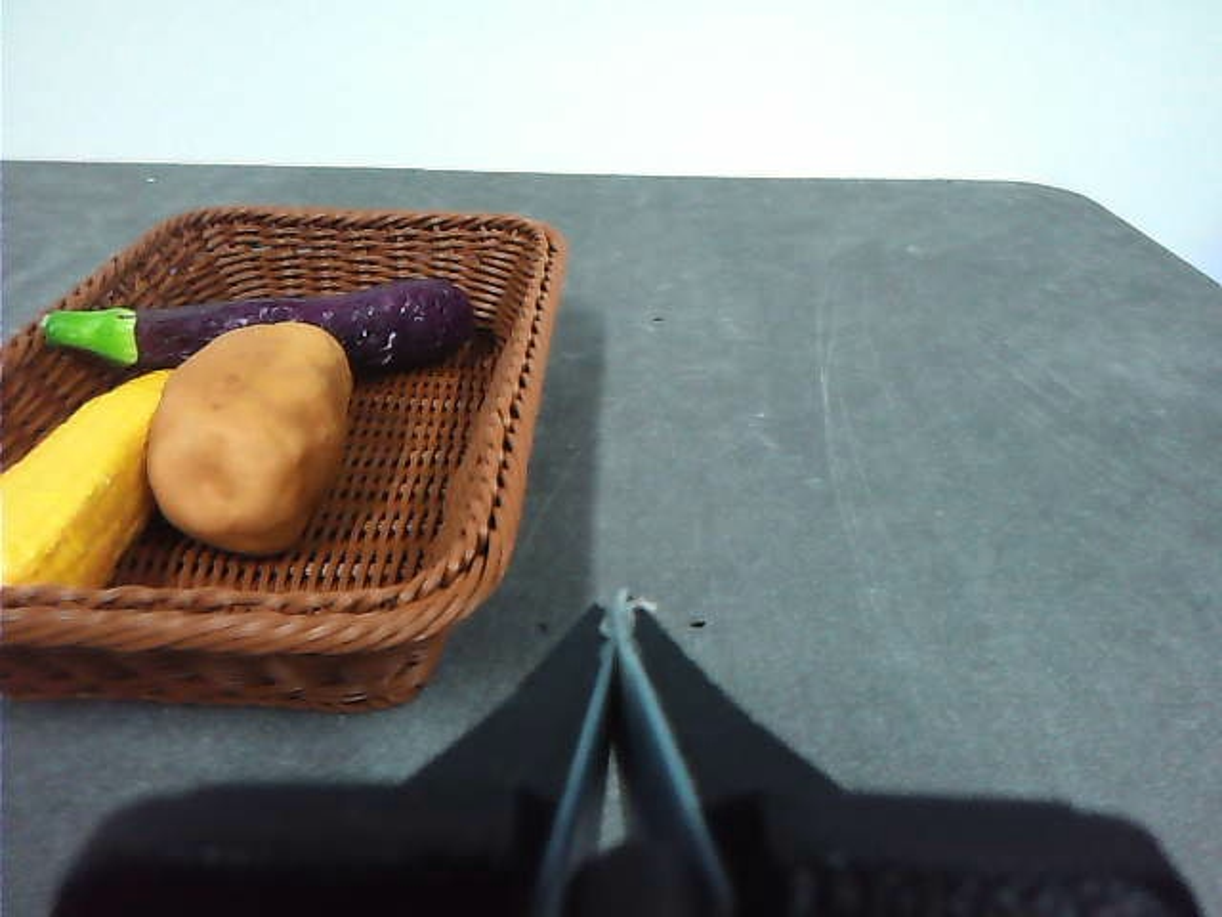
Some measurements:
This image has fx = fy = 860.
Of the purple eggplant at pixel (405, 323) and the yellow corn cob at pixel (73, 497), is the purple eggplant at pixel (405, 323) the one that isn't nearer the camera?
Yes
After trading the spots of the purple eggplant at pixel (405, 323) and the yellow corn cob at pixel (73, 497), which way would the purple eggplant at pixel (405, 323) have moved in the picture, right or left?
Left
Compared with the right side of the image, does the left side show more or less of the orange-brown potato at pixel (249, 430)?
More
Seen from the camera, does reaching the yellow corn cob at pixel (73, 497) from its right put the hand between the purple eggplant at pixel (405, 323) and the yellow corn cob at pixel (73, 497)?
Yes
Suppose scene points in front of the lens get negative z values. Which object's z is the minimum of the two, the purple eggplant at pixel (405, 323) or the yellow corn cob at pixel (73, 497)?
The purple eggplant
